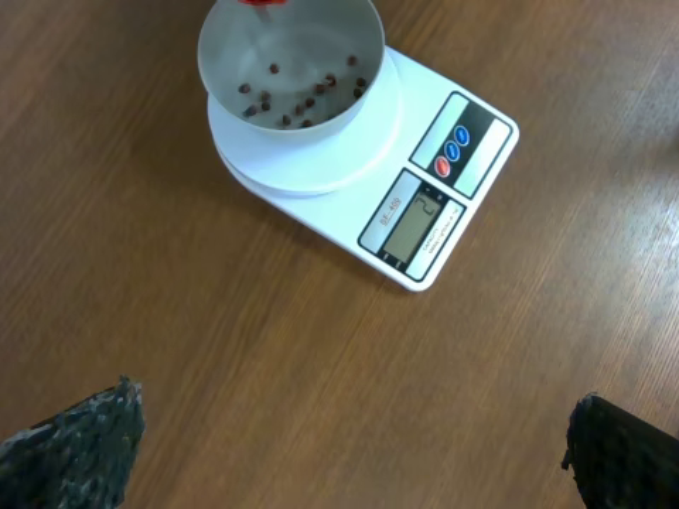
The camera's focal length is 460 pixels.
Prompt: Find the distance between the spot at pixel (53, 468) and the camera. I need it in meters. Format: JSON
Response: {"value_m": 0.071}

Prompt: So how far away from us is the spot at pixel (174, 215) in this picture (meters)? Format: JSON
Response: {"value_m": 0.371}

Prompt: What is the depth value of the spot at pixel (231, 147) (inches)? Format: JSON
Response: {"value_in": 13.3}

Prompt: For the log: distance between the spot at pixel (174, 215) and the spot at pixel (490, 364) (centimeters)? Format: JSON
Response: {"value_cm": 26.8}

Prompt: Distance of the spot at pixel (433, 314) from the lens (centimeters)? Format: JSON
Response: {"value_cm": 33.8}

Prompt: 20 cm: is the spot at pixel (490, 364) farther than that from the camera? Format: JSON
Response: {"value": true}

